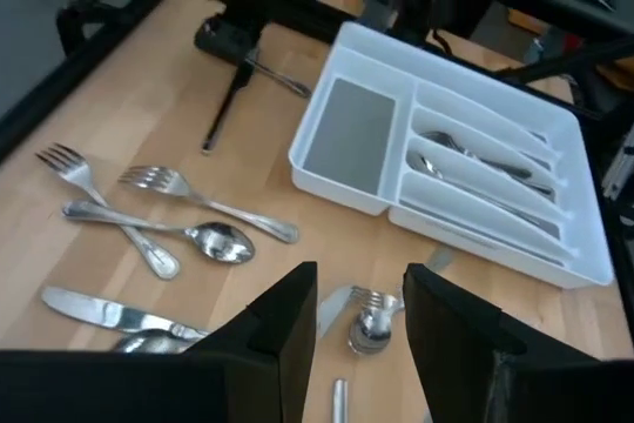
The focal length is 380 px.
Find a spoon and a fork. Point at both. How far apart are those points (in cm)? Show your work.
Spoon: at (223, 242), depth: about 37.1 cm
Fork: at (65, 160), depth: about 36.6 cm
Offset in the image plane: about 17.3 cm
Depth offset = 37.1 - 36.6 = 0.5 cm
Distance = sqrt(offset in the image plane^2 + depth offset^2) = sqrt(17.3^2 + 0.5^2) = 17.3 cm
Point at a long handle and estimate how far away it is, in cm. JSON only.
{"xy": [278, 228], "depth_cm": 39.9}
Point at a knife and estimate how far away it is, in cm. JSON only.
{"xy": [106, 313], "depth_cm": 31.7}
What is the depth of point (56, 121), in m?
0.403
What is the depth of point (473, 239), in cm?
41.8
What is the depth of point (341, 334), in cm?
35.9
